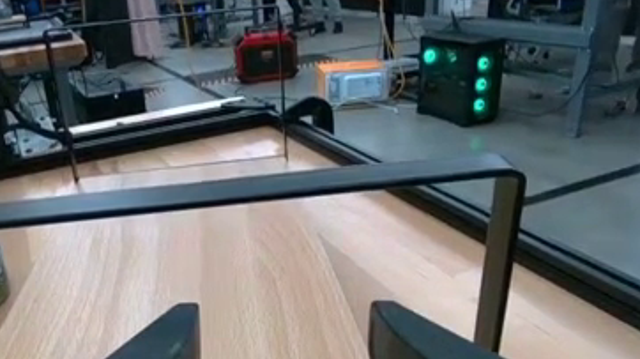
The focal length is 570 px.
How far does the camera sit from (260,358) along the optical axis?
29.5cm

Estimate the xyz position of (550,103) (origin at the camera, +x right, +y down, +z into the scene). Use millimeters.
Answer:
(1442, -471, 4012)

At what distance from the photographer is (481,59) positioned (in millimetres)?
3666

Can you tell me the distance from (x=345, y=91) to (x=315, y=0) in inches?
40.13

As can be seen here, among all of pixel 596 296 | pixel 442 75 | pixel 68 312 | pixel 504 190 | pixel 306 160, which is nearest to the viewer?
pixel 504 190

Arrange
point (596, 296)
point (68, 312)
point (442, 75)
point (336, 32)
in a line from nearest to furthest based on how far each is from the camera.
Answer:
point (68, 312) → point (596, 296) → point (442, 75) → point (336, 32)

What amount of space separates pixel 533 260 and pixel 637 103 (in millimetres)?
3839

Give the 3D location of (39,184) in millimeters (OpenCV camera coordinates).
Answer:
(-338, 5, 655)

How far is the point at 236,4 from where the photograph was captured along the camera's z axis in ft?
14.956

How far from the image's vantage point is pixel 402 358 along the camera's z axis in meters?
0.090

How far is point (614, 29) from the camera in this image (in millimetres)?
3539

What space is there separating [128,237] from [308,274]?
161 millimetres

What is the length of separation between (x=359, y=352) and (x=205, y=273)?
136 millimetres

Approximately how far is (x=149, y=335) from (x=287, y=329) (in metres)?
0.240

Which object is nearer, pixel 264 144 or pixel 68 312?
pixel 68 312

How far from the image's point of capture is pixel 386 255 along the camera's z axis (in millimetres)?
477

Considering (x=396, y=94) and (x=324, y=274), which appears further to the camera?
(x=396, y=94)

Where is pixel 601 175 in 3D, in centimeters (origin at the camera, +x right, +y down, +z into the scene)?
(127.4, -0.5, 289.0)

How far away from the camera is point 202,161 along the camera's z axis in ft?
2.344

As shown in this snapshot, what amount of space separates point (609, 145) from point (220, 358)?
3.324 meters

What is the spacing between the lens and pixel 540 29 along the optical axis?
11.488ft

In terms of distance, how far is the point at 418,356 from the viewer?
0.085 m
